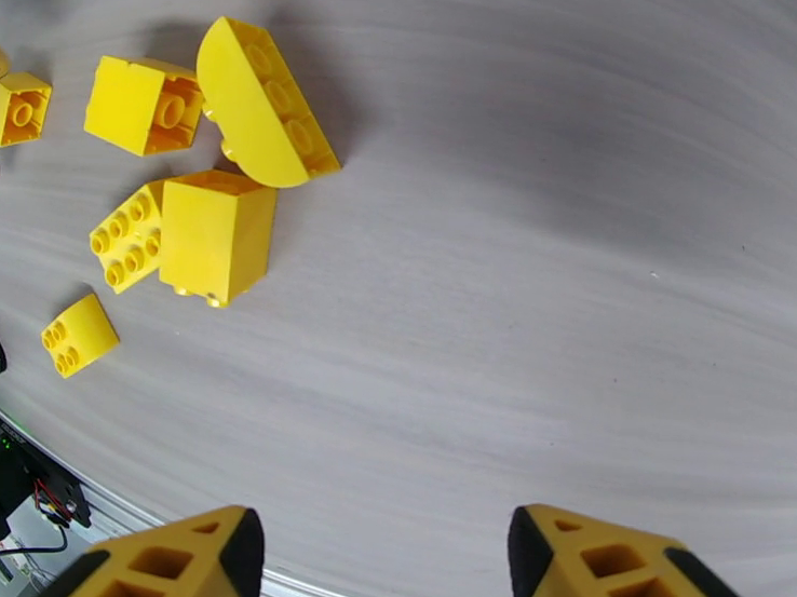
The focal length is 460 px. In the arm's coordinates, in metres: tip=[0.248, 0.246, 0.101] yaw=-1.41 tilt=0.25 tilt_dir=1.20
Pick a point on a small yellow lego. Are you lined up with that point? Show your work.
Small yellow lego: pixel (254, 99)
Spot straight below the gripper: (451, 353)
Error right in the image: about -0.057 m
Error up in the image: about 0.093 m
Image right, in the arm's axes = (cos(yaw), sin(yaw)) = (cos(-1.41), sin(-1.41)) = (0.160, -0.987)
Image up, in the arm's axes = (-sin(yaw), cos(yaw)) = (0.987, 0.160)
Move = error right * image right + error up * image up = -0.057 * (0.160, -0.987) + 0.093 * (0.987, 0.160) = (0.083, 0.071) m
Goal = tip + move = (0.248, 0.246) + (0.083, 0.071) = (0.331, 0.317) m
Length of the move = sqrt(0.083^2 + 0.071^2) = 0.109 m
Lined up (within 0.02 m)? 0.109 >= 0.02, so no
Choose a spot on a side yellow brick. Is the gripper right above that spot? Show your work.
Side yellow brick: pixel (79, 336)
Spot straight below the gripper: (451, 353)
Error right in the image: about -0.189 m
Error up in the image: about -0.004 m
Image right, in the arm's axes = (cos(yaw), sin(yaw)) = (cos(-1.41), sin(-1.41)) = (0.160, -0.987)
Image up, in the arm's axes = (-sin(yaw), cos(yaw)) = (0.987, 0.160)
Move = error right * image right + error up * image up = -0.189 * (0.160, -0.987) + (-0.004) * (0.987, 0.160) = (-0.034, 0.186) m
Goal = tip + move = (0.248, 0.246) + (-0.034, 0.186) = (0.214, 0.432) m
Length of the move = sqrt((-0.034)^2 + 0.186^2) = 0.189 m
Lined up (within 0.02 m)? 0.189 >= 0.02, so no
